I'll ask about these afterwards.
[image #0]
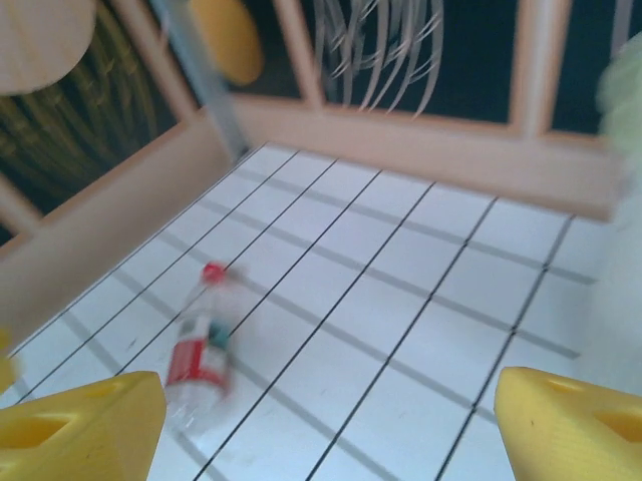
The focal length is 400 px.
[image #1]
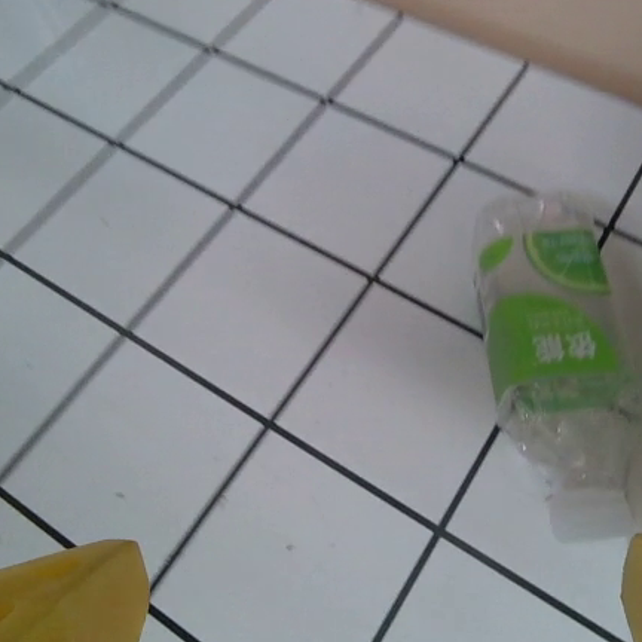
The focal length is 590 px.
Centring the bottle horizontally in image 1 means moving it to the left.
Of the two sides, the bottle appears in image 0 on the left.
